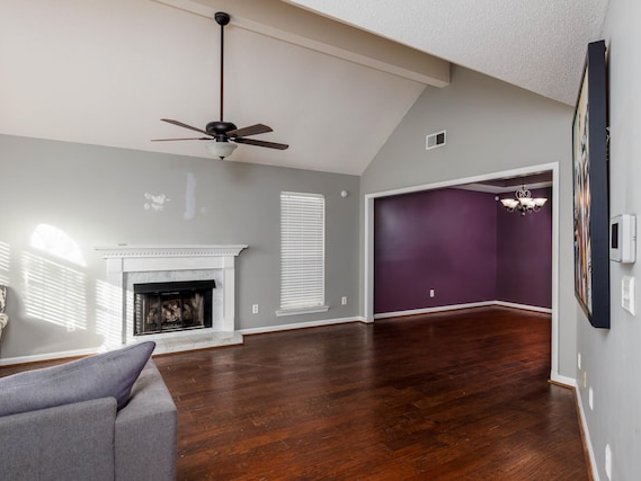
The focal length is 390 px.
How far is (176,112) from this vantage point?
4749mm

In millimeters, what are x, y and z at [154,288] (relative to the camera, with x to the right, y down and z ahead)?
(-2155, 632, 5206)

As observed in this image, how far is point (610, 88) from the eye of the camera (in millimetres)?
1775

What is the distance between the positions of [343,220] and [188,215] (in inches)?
99.0

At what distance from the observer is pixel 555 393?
3.56 m

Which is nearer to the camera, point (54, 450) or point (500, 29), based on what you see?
point (54, 450)

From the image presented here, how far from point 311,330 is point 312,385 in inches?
93.3

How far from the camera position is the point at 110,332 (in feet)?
16.4

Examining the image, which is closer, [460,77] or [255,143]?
[255,143]

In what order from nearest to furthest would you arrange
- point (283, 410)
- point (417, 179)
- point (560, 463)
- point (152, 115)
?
point (560, 463) < point (283, 410) < point (152, 115) < point (417, 179)

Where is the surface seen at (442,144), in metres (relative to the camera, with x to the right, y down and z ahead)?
(1.60, -1.26, 5.15)

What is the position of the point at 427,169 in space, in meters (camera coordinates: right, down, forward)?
(1.48, -0.98, 5.40)

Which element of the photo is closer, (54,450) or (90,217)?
(54,450)

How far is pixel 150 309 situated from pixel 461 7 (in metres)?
4.94

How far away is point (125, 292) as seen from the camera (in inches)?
200

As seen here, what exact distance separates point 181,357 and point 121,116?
292cm

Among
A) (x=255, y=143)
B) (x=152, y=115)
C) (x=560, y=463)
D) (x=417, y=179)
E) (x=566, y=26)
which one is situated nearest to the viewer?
(x=566, y=26)

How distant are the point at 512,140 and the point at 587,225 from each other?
8.61ft

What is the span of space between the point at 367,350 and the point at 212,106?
358 cm

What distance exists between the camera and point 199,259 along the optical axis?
5.52m

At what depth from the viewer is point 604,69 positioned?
67.7 inches

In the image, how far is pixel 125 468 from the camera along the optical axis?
1511 millimetres

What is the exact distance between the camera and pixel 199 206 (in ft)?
18.2
